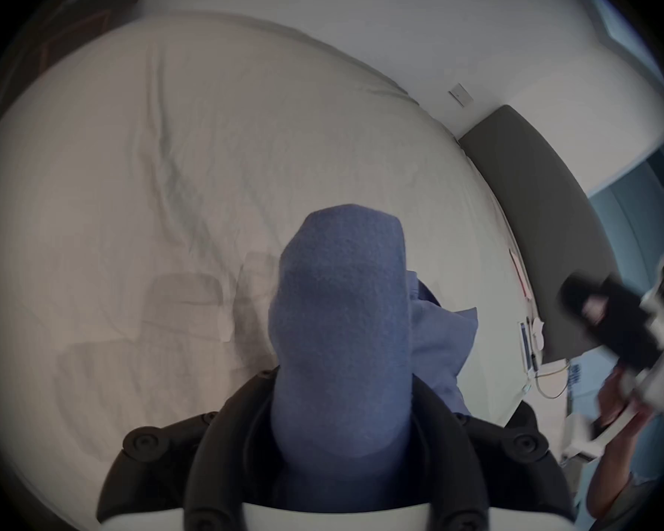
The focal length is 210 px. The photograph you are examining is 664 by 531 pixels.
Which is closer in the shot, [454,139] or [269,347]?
[269,347]

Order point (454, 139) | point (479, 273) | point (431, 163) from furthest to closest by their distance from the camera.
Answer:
point (454, 139) → point (431, 163) → point (479, 273)

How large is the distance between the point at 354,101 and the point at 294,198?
0.365 m

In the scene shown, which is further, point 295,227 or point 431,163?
point 431,163

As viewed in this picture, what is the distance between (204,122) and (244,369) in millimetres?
228

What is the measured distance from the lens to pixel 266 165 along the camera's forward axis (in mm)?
179

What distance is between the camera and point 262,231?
153mm

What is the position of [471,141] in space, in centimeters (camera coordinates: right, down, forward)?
(92.8, -84.4, 105.8)

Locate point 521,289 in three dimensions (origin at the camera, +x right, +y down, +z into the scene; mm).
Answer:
(711, 85, 580)

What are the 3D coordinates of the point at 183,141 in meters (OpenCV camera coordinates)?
(-0.136, -0.115, 0.142)

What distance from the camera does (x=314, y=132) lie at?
0.787ft

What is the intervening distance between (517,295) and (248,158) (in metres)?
0.780

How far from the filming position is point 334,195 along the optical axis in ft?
0.687

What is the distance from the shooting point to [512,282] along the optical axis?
1.667 ft

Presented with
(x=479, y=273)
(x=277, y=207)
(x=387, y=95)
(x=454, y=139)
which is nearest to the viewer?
(x=277, y=207)

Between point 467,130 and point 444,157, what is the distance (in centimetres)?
98.7

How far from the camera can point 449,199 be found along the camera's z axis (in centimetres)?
40.7

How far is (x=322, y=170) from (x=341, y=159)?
1.79 inches

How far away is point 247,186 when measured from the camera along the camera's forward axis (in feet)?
0.526

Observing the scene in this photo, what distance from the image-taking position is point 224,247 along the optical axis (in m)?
0.134

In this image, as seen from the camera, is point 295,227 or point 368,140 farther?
point 368,140

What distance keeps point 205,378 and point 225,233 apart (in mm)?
97

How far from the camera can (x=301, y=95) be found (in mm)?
270
